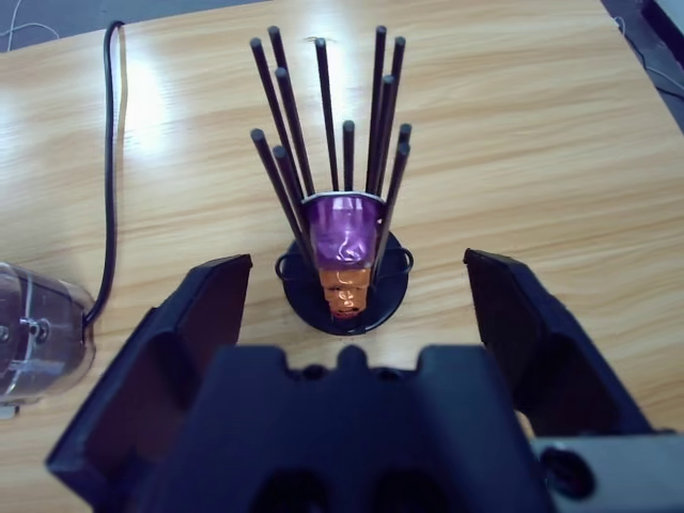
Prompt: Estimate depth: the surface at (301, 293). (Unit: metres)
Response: 0.271 metres

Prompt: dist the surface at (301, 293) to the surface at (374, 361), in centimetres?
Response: 8.4 centimetres

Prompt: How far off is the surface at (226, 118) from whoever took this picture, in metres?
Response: 0.329 metres

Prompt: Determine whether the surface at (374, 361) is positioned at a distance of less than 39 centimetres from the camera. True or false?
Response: true

